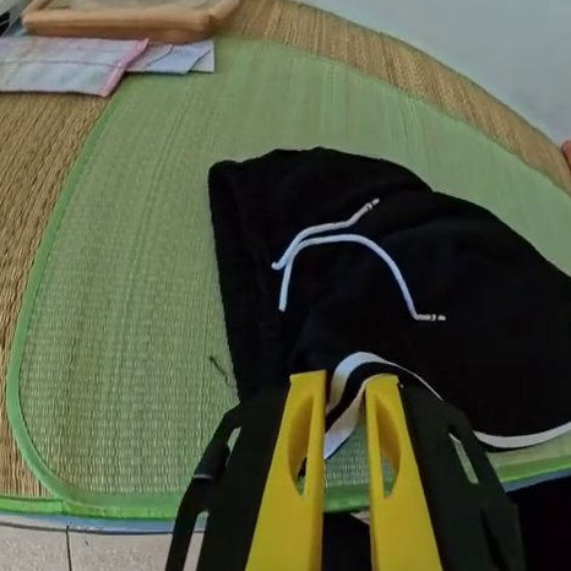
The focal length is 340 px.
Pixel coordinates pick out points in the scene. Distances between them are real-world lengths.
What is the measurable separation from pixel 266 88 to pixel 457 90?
2.156 ft

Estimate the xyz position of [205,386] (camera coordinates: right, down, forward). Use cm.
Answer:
(-8.5, 10.0, 34.5)

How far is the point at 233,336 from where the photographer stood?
0.36 metres

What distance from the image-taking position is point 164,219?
428 mm

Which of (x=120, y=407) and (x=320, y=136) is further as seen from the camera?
(x=320, y=136)

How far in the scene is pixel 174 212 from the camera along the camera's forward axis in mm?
437

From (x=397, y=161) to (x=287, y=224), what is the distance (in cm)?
32.0

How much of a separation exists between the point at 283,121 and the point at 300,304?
0.36 metres

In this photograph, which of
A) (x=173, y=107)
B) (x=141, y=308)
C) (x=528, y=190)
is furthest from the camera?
(x=528, y=190)

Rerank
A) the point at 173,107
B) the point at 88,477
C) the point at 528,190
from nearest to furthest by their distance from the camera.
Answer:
the point at 88,477, the point at 173,107, the point at 528,190

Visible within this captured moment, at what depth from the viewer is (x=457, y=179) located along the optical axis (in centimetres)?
67.8

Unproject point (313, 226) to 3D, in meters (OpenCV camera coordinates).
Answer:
(0.033, -0.075, 0.439)

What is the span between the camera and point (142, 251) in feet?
1.31

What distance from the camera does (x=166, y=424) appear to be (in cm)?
31.4

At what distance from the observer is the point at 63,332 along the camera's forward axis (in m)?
0.33

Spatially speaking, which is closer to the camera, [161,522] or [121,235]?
[161,522]

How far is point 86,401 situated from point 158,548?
70.4 cm

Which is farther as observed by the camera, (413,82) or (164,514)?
(413,82)

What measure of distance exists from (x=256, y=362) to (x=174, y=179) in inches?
10.89

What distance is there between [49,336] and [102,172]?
0.750 ft

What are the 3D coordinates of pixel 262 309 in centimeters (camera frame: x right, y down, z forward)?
(-2.5, 2.5, 37.9)

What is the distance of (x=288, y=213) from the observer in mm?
446

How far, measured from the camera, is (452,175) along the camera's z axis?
0.68 metres
